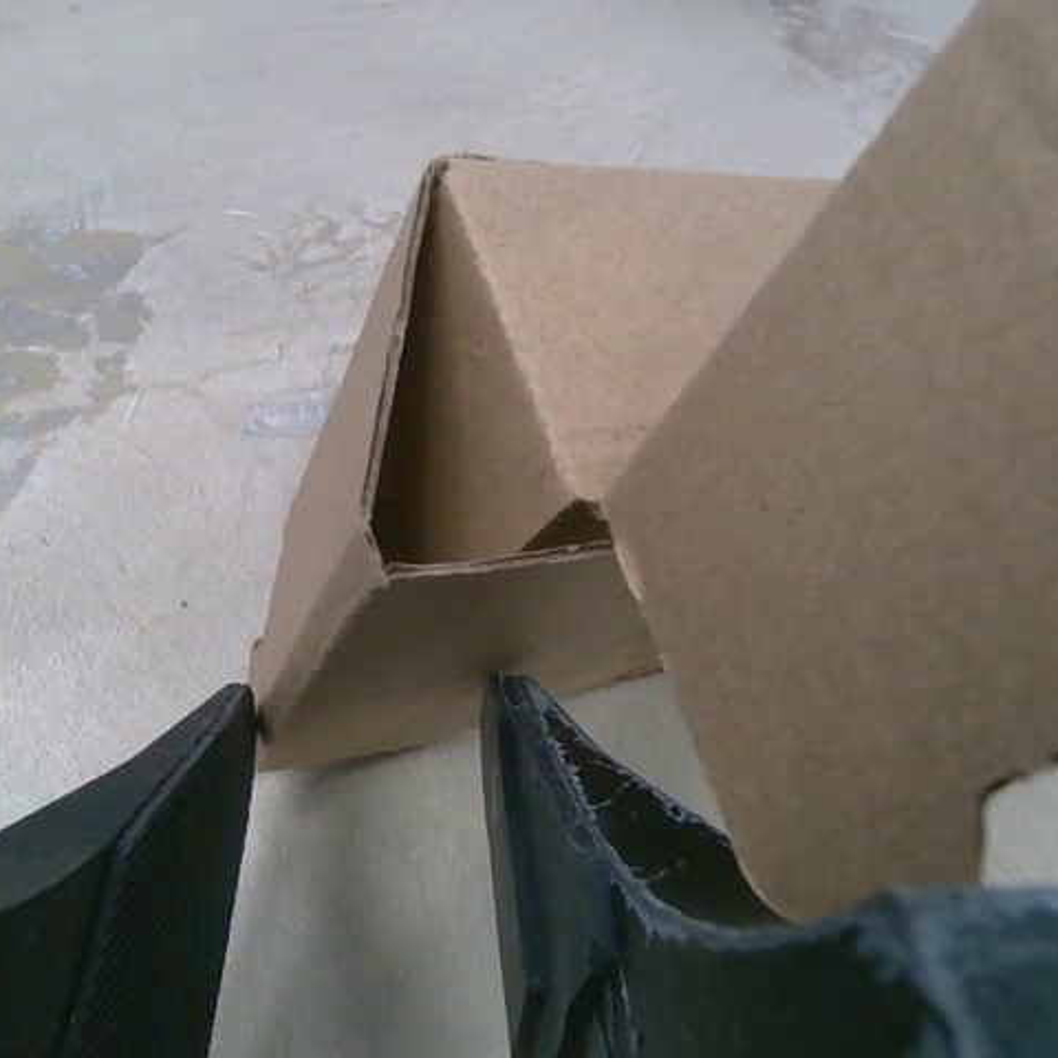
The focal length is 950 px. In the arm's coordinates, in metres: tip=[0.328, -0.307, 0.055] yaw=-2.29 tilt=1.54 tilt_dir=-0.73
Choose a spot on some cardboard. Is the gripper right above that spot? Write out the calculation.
Cardboard: pixel (576, 274)
Spot straight below the gripper: (380, 692)
Gap right in the image ≈ 0.017 m
Gap up in the image ≈ 0.020 m
Image right, in the arm's axes = (cos(yaw), sin(yaw)) = (cos(-2.29), sin(-2.29)) = (-0.659, -0.752)
Image up, in the arm's axes = (-sin(yaw), cos(yaw)) = (0.752, -0.659)
Move = gap right × image right + gap up × image up = 0.017 × (-0.659, -0.752) + 0.020 × (0.752, -0.659) = (0.004, -0.026) m
New position = tip + move = (0.328, -0.307) + (0.004, -0.026) = (0.332, -0.333) m
Length of the move = √(0.004² + (-0.026)²) = 0.026 m
Lined up (within 0.02 m)? 0.026 ≥ 0.02, so no
